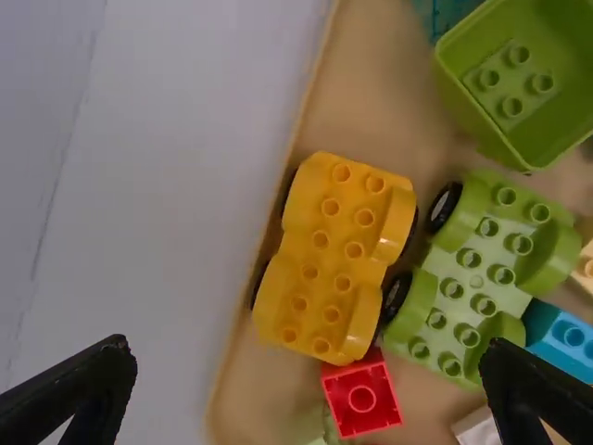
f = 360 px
The approach depth from the fingertips to the tan tray at (372, 108) is about 128 millimetres.
The alignment correction needed for the tan tray at (372, 108) in the end effector's frame is 35 millimetres to the right and 44 millimetres up.
Distance from the fingertips to the blue block at (559, 337): 133 millimetres.
